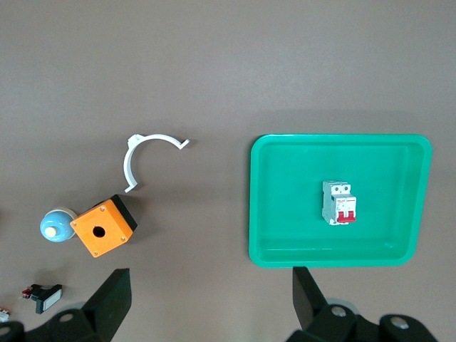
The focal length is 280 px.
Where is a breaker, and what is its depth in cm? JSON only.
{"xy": [339, 202], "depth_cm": 47.3}
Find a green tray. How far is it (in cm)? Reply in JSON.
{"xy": [285, 199], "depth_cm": 53.9}
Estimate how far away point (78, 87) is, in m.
0.48
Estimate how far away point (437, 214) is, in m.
0.55
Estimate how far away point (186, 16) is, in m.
0.46
